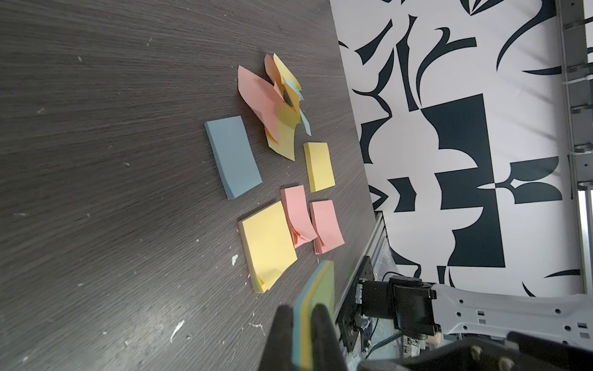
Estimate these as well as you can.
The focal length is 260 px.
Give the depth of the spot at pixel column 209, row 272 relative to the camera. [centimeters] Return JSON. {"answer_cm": 23.9}
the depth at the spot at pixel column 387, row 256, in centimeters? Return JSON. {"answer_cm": 76.0}
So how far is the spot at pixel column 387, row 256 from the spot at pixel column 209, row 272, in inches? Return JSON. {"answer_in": 24.9}
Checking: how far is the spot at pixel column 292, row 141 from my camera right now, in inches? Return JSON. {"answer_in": 15.4}
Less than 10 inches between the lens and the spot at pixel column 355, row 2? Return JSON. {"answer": false}
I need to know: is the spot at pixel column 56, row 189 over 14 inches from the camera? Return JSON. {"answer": false}
